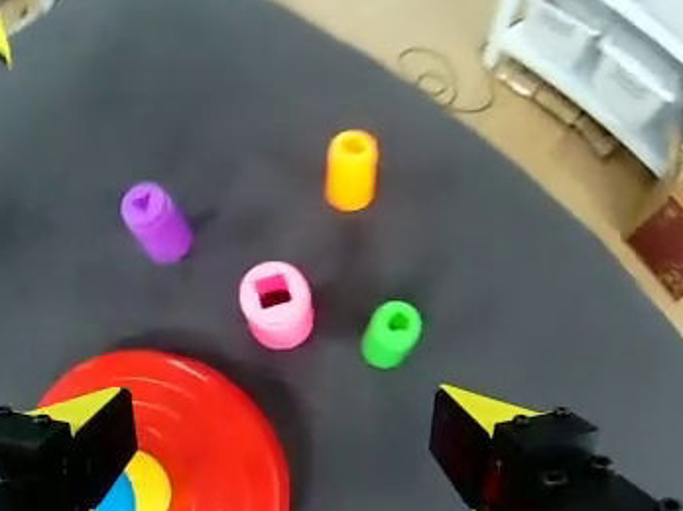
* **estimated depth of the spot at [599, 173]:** 131 centimeters
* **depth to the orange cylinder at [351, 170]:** 26 centimeters
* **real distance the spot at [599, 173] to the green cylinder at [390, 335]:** 148 centimeters
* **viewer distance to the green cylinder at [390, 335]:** 21 centimeters
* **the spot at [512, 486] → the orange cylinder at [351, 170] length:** 22 centimeters
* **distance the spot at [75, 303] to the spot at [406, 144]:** 28 centimeters
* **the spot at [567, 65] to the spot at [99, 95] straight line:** 158 centimeters
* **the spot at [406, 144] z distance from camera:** 32 centimeters
